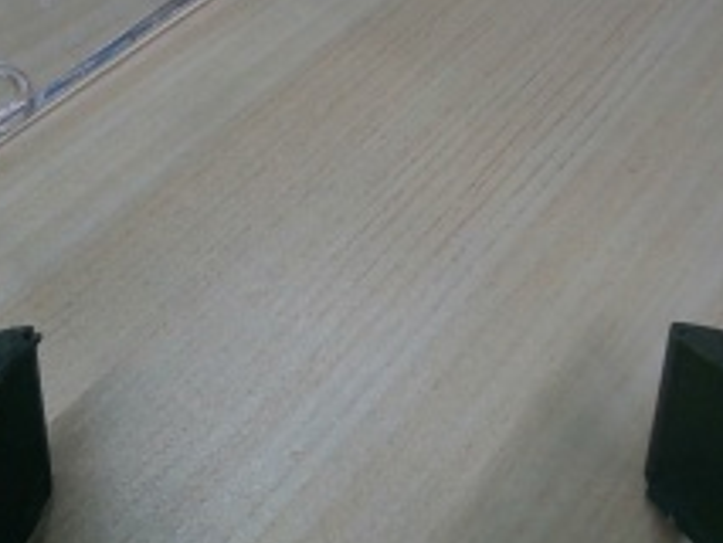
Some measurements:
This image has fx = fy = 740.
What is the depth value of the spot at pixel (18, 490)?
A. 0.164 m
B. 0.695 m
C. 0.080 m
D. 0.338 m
C
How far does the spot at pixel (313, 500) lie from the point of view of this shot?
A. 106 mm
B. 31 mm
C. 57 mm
A
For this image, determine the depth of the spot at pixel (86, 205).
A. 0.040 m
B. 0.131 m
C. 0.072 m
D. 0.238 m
B
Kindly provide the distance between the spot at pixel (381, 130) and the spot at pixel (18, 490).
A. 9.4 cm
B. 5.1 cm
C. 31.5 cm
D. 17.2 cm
A
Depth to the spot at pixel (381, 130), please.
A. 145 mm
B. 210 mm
A
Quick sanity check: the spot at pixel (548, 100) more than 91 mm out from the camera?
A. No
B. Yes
B
